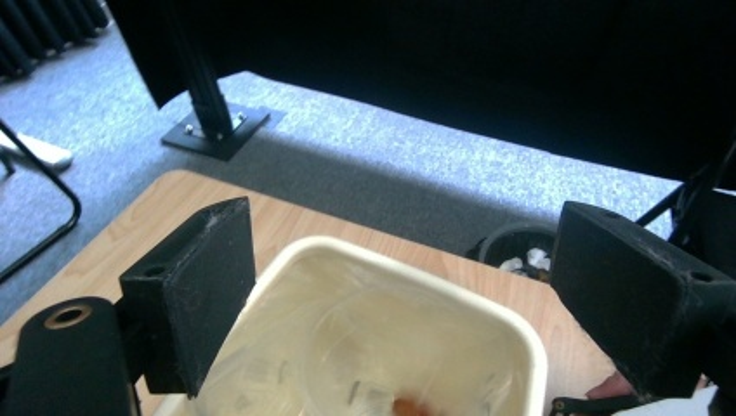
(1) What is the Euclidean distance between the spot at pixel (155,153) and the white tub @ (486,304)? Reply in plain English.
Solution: Around 146.0 cm, point to point.
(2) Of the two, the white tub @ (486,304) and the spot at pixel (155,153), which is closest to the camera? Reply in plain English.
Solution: The white tub @ (486,304) is the nearer one.
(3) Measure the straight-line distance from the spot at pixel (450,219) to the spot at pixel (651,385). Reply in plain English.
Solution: Looks like 114.0 cm.
